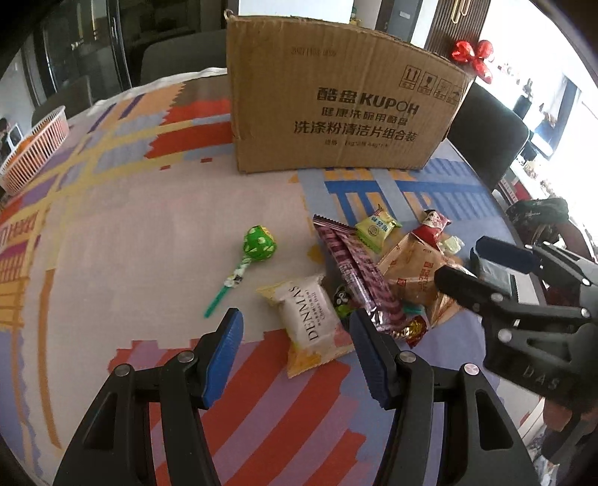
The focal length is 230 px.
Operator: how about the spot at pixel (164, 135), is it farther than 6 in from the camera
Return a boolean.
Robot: True
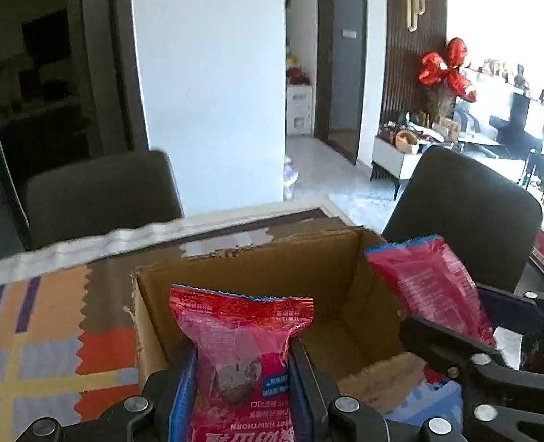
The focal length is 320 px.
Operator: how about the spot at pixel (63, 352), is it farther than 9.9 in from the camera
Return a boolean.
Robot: True
